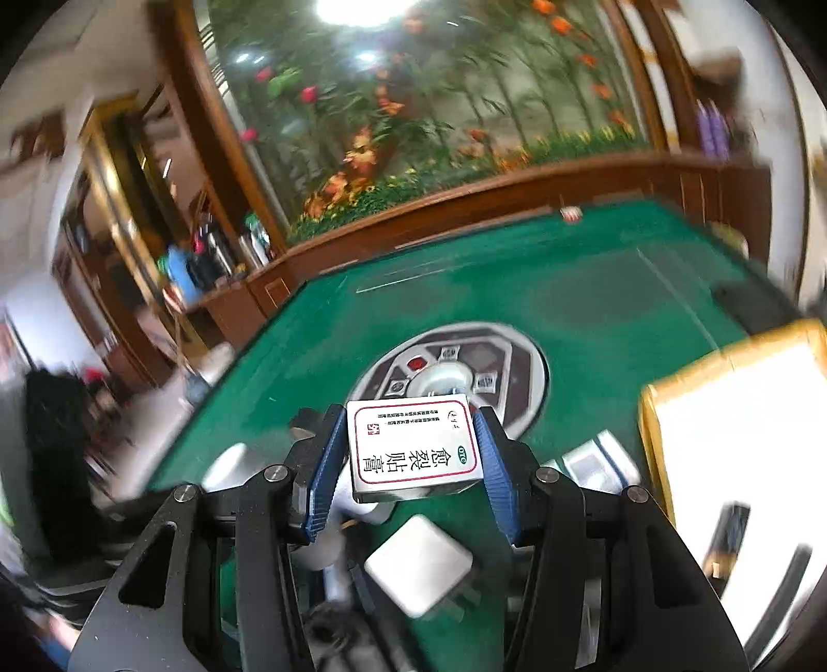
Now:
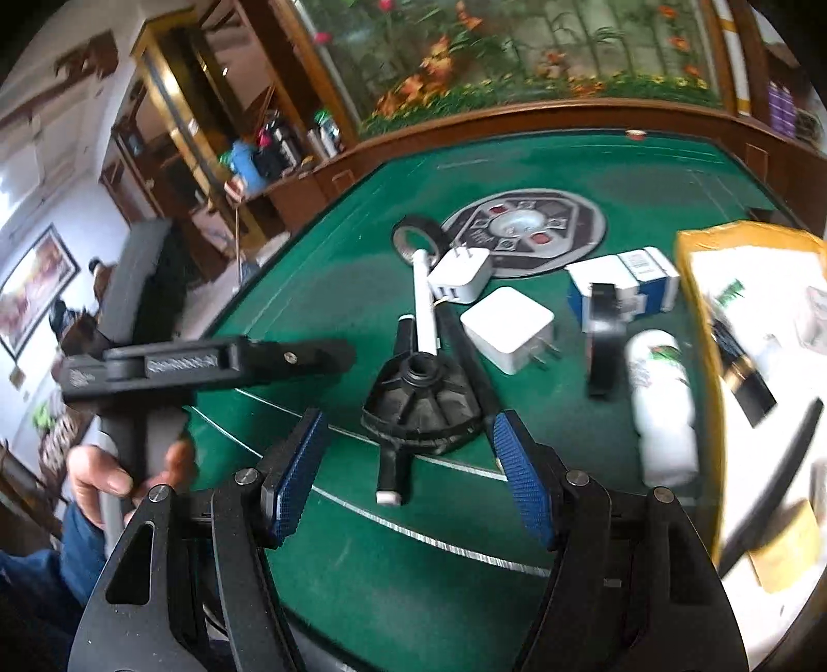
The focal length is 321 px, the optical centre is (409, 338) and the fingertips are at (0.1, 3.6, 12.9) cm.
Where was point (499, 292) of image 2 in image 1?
[411, 526]
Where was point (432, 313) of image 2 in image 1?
[341, 539]
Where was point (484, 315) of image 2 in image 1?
[394, 563]
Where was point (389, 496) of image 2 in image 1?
out of view
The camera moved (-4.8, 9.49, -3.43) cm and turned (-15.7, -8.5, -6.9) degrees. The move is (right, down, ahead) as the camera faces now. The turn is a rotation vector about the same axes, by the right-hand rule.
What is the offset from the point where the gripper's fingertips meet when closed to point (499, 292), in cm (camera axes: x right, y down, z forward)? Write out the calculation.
Match in image 1: (411, 526)
Lens distortion: too large to triangulate
Estimated depth ~ 21.9 cm
Right of the camera ~ 6.4 cm
Down from the camera ~ -3.2 cm
From the fingertips = (right, down, depth) - fingertips = (6.4, -3.2, 21.9) - (0.1, 3.6, 12.9) = (6.3, -6.8, 9.0) cm
If I closed now, would that point be between the fingertips? no
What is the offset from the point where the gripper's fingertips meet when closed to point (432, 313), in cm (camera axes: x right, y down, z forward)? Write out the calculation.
Match in image 1: (341, 539)
Lens distortion: too large to triangulate
Estimated depth ~ 25.0 cm
Right of the camera = (x - centre x) * depth / focal length = (432 - 409) * 25.0 / 321 = 1.8 cm
Down from the camera = (y - centre y) * depth / focal length = (313 - 338) * 25.0 / 321 = -1.9 cm
From the fingertips = (right, down, depth) - fingertips = (1.8, -1.9, 25.0) - (0.1, 3.6, 12.9) = (1.7, -5.5, 12.1) cm
If I closed now, would that point be between the fingertips? no
